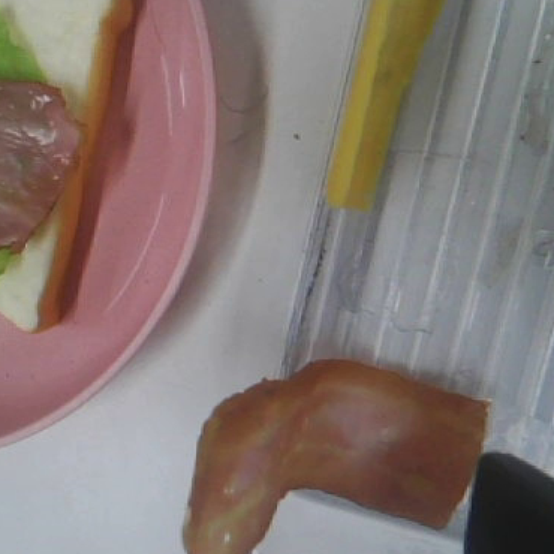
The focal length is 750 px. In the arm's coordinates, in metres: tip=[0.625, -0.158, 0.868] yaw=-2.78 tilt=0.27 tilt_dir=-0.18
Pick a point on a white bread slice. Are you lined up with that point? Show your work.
White bread slice: at (69, 24)
Where the gripper would land: (230, 412)
Offset right in the image ≈ -0.061 m
Offset up in the image ≈ 0.091 m
Image right, in the arm's axes = (cos(yaw), sin(yaw)) = (cos(-2.78), sin(-2.78)) = (-0.935, -0.354)
Image up, in the arm's axes = (-sin(yaw), cos(yaw)) = (0.354, -0.935)
Move = offset right × image right + offset up × image up = -0.061 × (-0.935, -0.354) + 0.091 × (0.354, -0.935) = (0.089, -0.063) m
Target = tip + move = (0.625, -0.158) + (0.089, -0.063) = (0.714, -0.221) m
Length of the move = √(0.089² + (-0.063)²) = 0.109 m
Lined up (within 0.02 m)? 0.109 ≥ 0.02, so no
